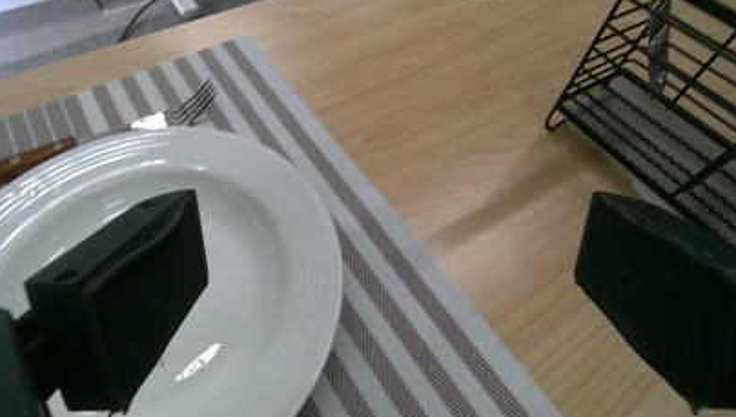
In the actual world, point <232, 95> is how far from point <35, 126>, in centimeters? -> Measured in 3D, the distance from point <232, 95> to point <35, 126> is 14.6 cm.
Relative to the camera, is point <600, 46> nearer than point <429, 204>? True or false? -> false
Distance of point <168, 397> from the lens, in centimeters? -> The distance from the camera to point <168, 397> is 19.9 cm.
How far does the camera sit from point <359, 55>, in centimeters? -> In camera coordinates, point <359, 55> has a depth of 36.0 cm.
